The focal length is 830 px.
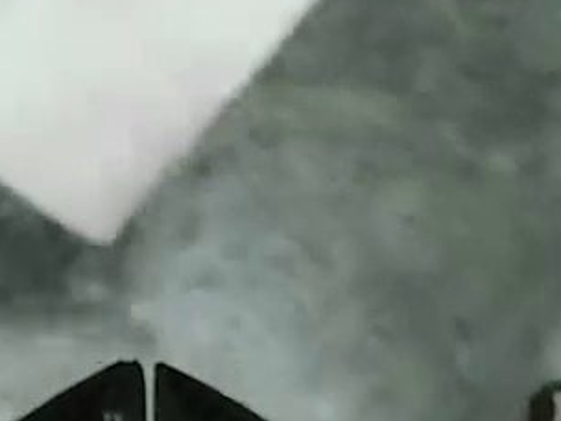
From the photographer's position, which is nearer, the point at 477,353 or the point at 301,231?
the point at 301,231

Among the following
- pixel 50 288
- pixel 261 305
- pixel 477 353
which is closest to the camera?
pixel 50 288

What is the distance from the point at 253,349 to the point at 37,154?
0.208 ft

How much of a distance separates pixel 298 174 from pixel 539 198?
0.056m

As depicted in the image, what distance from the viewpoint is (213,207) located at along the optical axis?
0.431 feet

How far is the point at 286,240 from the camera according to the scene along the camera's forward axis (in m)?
0.143

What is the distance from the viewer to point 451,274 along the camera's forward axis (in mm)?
169

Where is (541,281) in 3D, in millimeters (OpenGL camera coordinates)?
(55, -15, -184)

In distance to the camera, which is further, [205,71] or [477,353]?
[477,353]

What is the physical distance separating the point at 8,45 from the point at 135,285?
4.8 cm

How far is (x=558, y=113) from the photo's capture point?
0.153 metres

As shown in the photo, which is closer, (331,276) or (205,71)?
(205,71)

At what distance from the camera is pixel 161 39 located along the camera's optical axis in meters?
0.109

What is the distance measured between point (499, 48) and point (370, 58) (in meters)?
0.024

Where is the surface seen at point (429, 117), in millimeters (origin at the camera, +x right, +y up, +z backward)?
(24, 15, -140)

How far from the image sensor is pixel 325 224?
0.475 ft

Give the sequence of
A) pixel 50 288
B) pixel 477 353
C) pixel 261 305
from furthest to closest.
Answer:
pixel 477 353
pixel 261 305
pixel 50 288

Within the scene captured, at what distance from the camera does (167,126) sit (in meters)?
0.118

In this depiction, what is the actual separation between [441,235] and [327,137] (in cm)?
3.9

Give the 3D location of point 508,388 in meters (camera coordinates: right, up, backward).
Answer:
(0.054, -0.043, -0.205)

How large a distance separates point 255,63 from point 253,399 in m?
0.076

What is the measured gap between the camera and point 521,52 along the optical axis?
0.461ft

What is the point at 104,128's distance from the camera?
11.4 centimetres
